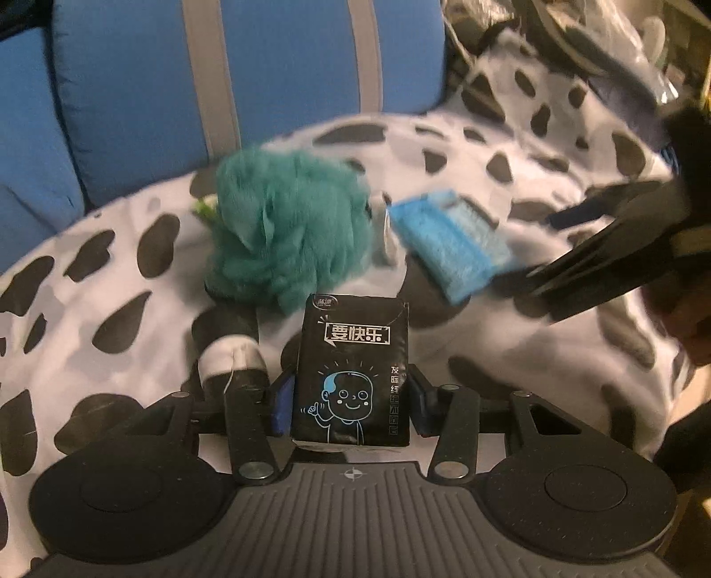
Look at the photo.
how far is the cow-print blanket at 100,307 from the black box at 349,394 in real life
Measure in cm. Format: JSON
=> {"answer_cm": 23.4}
To grasp the black box at 349,394, what opening width is needed in cm? Format: JSON
=> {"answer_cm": 4.4}
What distance separates the cow-print blanket at 100,307 from the camera in cm? Format: JSON
=> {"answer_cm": 22.0}
Compute the depth of the black box at 349,394 in camera coordinates. Measure in cm. Format: JSON
=> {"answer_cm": 12.7}
